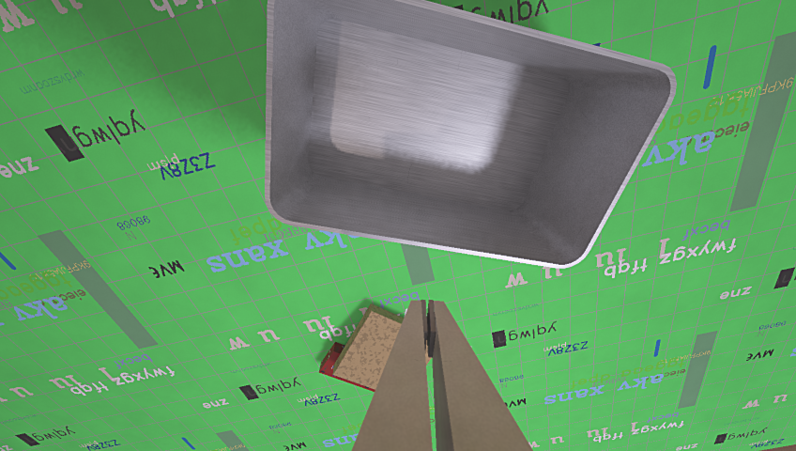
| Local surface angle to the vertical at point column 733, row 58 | 90 deg |
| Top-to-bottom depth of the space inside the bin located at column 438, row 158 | 8.7 centimeters |
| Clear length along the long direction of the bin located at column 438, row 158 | 18.5 centimeters |
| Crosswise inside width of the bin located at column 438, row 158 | 10.9 centimeters |
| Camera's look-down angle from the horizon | 64 deg |
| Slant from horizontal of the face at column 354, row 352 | 11 deg |
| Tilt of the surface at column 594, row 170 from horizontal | 90 deg |
